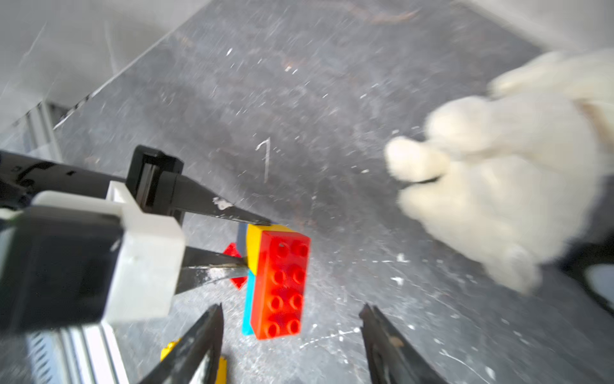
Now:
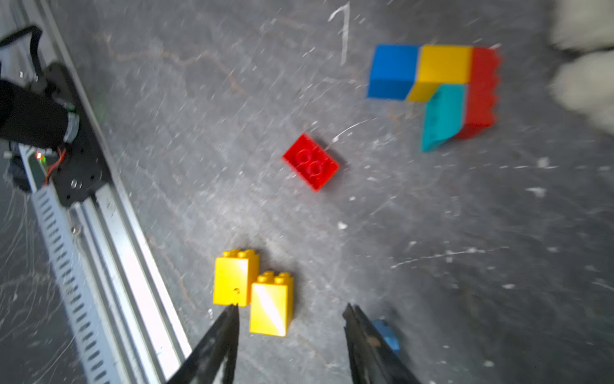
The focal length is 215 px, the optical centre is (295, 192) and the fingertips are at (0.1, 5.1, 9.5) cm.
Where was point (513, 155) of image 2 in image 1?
[380, 252]
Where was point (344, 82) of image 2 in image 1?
[266, 196]
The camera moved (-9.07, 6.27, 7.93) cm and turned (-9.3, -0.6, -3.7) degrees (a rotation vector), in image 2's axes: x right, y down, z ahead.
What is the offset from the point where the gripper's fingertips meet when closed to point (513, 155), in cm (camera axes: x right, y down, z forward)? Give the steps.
In image 1: (380, 252)
Lens distortion: small
With the camera's turn undone = (380, 252) rotated by (9.3, 0.6, 3.7) degrees = (377, 221)
Shift in x = 377 - 513 = -136 px
Pixels from centre = 377 - 295 = 82 px
Depth = (focal length * move right - pixels from centre * move ahead) / shift = (215 * (-9.07) - 82 * 7.93) / (-136) = (-1950.05 - 650.26) / (-136) = -2600.31 / (-136) = 19.1 cm
Right of the camera ~ 19.4 cm
Down from the camera ~ -3.1 cm
Offset = (right, down, depth) - fingertips = (19.4, -3.1, 19.1) - (0.1, 5.1, 9.5) = (19.3, -8.2, 9.6) cm
Would the fingertips close on that exact spot? no
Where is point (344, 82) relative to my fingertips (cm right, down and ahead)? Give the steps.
In image 1: (266, 196)
Lens distortion: small, but non-square pixels can throw off triangulation
Depth ~ 23.0 cm
Right of the camera ~ 5.3 cm
Down from the camera ~ -11.0 cm
Offset = (right, down, depth) - fingertips = (5.3, -11.0, 23.0) - (0.1, 5.1, 9.5) = (5.2, -16.1, 13.5) cm
Would the fingertips close on that exact spot? no
